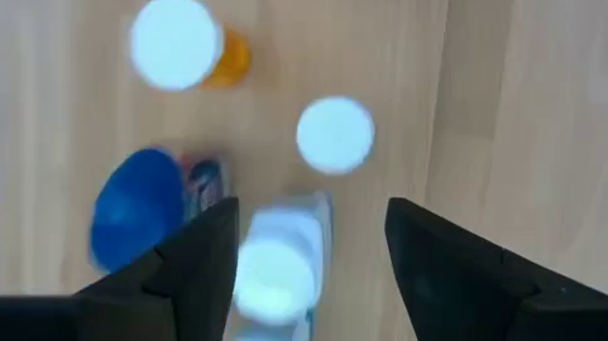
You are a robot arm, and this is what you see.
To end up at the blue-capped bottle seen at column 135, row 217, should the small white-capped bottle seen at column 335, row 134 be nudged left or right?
Left.

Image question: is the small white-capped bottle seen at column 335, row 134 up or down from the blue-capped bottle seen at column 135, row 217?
Up.

